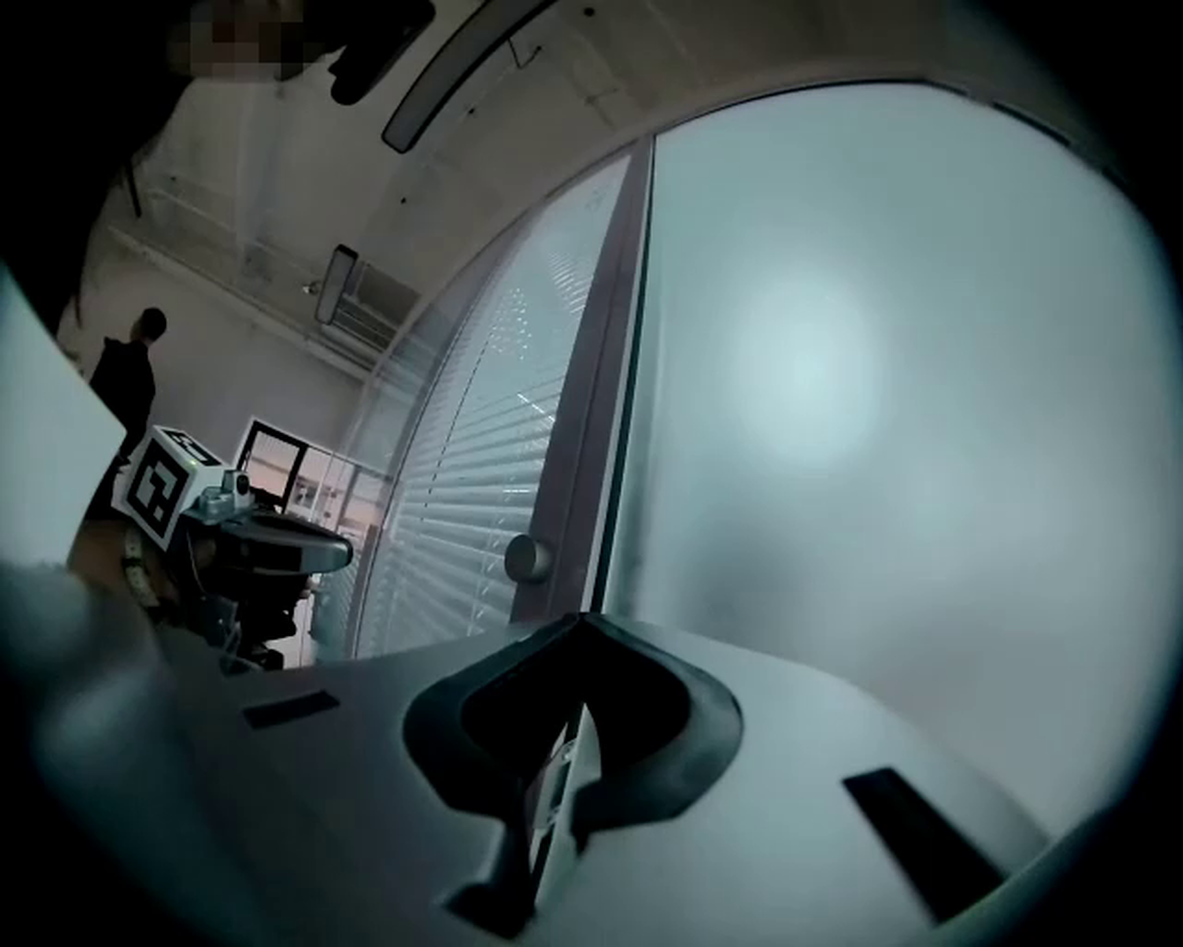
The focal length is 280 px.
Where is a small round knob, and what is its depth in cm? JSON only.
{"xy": [529, 553], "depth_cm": 17.8}
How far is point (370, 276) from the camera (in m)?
2.27
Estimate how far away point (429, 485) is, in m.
0.40
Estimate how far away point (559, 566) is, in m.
0.17
